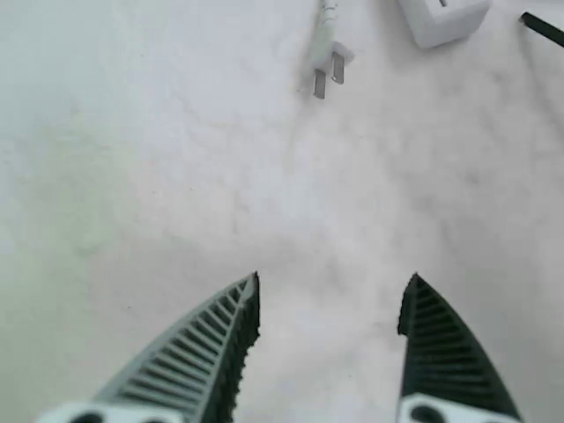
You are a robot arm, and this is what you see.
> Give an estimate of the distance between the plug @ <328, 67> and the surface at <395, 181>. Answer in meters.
0.060 m
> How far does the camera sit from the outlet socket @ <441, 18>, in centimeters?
16.7 cm
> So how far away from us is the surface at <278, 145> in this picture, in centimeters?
18.9 cm
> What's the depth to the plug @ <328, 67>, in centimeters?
17.9 cm
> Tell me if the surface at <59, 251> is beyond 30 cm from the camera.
no
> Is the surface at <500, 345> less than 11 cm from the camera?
no
